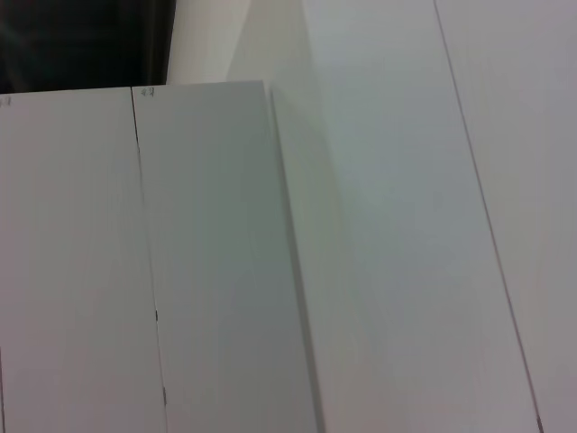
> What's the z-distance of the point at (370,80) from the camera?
0.88 m
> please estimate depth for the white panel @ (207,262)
1.40 m
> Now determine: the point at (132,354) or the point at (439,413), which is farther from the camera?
the point at (132,354)
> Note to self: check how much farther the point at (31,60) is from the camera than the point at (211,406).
3.20 m
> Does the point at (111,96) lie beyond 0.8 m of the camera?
yep
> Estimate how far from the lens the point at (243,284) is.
1.40 m
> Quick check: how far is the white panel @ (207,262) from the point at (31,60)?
3.94 m
